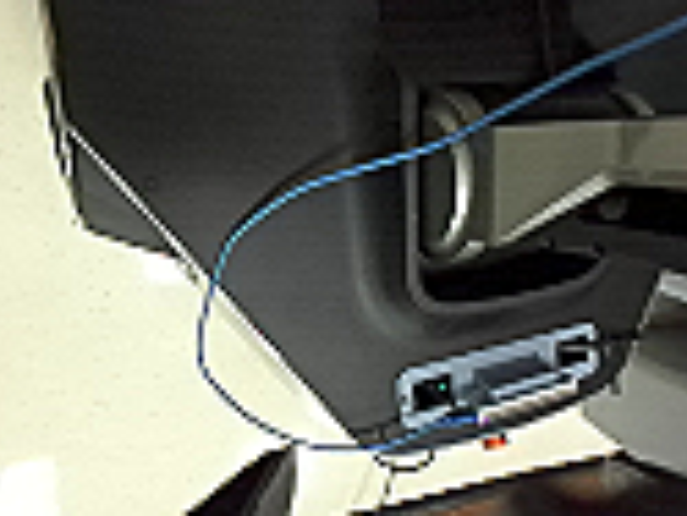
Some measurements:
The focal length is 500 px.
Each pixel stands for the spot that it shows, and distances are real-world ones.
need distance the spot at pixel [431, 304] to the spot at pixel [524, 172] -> 136 millimetres
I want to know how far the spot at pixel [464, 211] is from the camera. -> 329 millimetres
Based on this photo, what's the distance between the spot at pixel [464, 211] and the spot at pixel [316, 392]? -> 183 millimetres
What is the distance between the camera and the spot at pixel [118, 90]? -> 340 millimetres
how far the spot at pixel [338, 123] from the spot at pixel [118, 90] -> 150 millimetres
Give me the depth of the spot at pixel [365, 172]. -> 373 millimetres
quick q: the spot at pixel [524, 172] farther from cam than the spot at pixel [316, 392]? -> no
